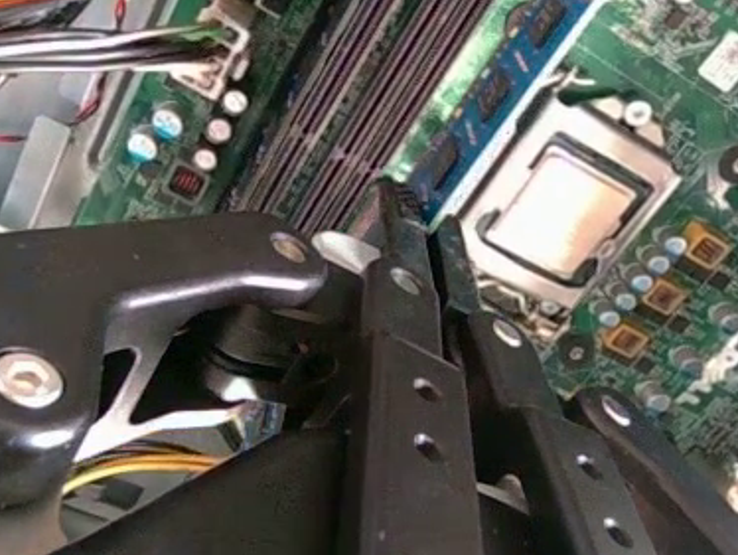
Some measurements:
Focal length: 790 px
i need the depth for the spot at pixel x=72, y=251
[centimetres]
Its depth is about 9.2 cm.
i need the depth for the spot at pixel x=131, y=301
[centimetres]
Its depth is about 9.1 cm.
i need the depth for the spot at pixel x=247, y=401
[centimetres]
Its depth is about 11.5 cm.
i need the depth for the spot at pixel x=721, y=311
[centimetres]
Its depth is about 24.7 cm.
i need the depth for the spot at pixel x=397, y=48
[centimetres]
Its depth is about 19.7 cm.
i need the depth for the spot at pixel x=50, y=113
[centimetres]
Its depth is about 21.9 cm.
